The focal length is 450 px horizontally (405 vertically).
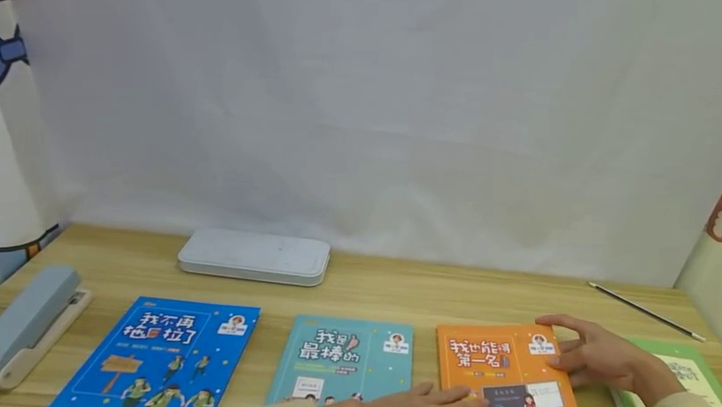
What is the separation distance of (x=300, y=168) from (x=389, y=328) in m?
0.29

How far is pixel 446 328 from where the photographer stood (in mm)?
605

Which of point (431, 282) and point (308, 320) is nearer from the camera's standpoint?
point (308, 320)

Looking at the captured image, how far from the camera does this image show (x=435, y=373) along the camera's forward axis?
539 millimetres

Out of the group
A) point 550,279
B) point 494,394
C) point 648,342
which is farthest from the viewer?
point 550,279

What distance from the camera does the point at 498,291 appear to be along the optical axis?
0.67 meters

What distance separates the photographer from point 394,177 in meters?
0.68

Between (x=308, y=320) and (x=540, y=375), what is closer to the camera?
(x=540, y=375)

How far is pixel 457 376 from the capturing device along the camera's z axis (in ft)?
1.75

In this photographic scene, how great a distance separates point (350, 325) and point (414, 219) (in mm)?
213

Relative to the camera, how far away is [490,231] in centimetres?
70.8

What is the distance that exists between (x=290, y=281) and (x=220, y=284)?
0.10 m

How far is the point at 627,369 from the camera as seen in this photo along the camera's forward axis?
0.46 m

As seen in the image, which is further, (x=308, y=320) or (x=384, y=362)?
(x=308, y=320)

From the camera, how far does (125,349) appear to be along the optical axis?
1.781ft

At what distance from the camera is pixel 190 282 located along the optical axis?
0.67 metres

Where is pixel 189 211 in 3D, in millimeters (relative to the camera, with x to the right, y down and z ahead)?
(-253, 15, 713)

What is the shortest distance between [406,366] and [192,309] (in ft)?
0.93

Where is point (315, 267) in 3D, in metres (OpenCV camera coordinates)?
(-0.064, 0.104, 0.666)

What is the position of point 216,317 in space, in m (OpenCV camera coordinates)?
(-0.178, 0.159, 0.591)

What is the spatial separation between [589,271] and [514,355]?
27.3 cm

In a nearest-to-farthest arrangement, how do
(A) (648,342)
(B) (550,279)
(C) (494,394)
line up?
(C) (494,394), (A) (648,342), (B) (550,279)

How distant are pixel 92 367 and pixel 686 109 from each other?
82.1 cm
